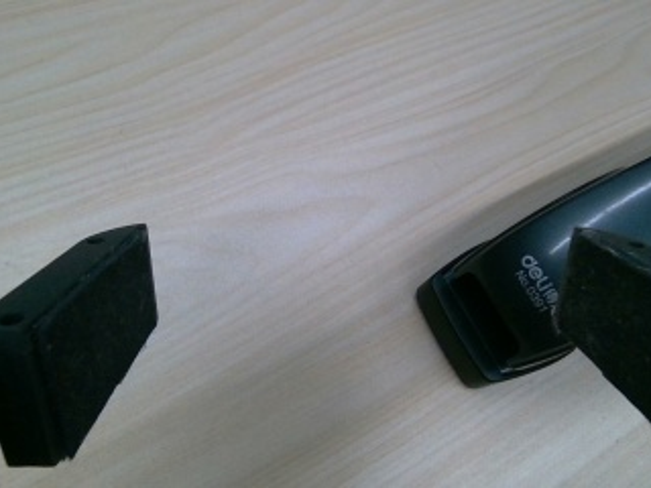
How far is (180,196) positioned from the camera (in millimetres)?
188

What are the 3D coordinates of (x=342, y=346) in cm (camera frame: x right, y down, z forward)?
(0.7, 4.0, 17.0)

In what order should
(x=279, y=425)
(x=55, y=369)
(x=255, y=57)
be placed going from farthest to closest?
(x=255, y=57)
(x=279, y=425)
(x=55, y=369)

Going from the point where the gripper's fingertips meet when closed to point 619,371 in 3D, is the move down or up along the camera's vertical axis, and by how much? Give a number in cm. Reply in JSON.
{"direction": "down", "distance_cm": 2.2}

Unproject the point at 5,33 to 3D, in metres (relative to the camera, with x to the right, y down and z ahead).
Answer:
(-0.155, -0.102, 0.212)

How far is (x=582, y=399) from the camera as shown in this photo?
173 mm

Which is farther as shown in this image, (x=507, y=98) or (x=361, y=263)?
(x=507, y=98)

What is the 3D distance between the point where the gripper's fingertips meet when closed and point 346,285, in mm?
71

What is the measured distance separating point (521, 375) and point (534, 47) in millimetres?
190

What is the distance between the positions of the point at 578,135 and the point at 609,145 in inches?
0.67

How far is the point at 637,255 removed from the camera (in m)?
0.079

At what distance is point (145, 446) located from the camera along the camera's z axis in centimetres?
14.9

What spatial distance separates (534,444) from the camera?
0.164 meters

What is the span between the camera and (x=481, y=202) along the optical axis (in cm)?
20.5

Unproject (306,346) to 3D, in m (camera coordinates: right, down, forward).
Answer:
(-0.007, 0.039, 0.169)

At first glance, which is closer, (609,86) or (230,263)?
(230,263)

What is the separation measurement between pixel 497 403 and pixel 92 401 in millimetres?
147

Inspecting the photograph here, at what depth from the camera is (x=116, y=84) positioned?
20.7cm

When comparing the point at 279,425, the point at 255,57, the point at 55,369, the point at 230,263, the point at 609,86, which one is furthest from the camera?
the point at 609,86

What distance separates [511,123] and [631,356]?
0.574 ft

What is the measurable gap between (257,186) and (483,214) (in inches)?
4.07

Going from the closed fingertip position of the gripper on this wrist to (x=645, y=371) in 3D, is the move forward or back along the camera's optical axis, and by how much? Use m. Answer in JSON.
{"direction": "back", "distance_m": 0.036}

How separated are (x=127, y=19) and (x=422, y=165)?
0.167 meters

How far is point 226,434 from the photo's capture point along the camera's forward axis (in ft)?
0.503

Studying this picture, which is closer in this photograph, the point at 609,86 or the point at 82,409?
the point at 82,409

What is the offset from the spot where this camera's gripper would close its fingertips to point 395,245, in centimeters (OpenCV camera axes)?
(2.0, -0.2, 7.9)

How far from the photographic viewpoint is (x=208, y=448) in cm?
15.1
